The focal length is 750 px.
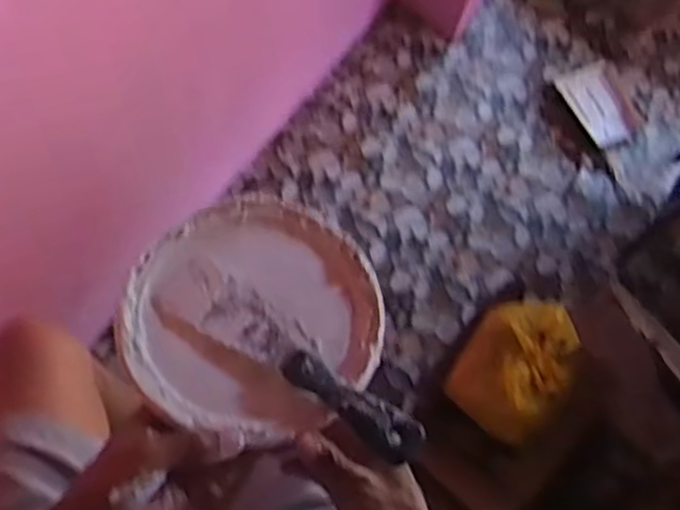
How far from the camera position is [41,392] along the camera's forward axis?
669mm

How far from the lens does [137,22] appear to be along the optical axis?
82.46 inches

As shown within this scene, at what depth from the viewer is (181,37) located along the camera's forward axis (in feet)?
7.22

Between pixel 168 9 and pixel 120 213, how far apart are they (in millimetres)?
652

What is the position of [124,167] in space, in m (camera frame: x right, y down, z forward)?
(-0.671, -0.273, 2.325)

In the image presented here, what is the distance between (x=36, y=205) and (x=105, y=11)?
59.0cm

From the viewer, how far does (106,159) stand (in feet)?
7.45

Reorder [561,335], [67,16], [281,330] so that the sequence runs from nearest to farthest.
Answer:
1. [281,330]
2. [561,335]
3. [67,16]

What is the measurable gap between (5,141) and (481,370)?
1414 mm

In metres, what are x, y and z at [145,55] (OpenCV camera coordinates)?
(-0.568, -0.582, 2.178)

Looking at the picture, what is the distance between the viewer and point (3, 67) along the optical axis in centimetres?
196.2

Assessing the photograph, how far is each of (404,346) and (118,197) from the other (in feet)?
3.83

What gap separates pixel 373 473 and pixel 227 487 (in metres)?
0.27

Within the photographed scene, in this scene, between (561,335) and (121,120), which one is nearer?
(561,335)

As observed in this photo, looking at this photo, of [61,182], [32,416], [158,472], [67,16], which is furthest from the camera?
[61,182]

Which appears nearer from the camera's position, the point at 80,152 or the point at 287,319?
the point at 287,319

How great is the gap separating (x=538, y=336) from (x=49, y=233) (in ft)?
4.70

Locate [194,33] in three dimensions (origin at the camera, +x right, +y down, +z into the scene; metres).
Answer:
(-0.432, -0.656, 2.214)

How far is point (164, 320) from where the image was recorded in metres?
0.52

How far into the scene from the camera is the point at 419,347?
2.79 meters

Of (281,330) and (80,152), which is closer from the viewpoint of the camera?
(281,330)

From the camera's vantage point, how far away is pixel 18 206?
2.14 m

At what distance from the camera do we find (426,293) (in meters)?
2.85
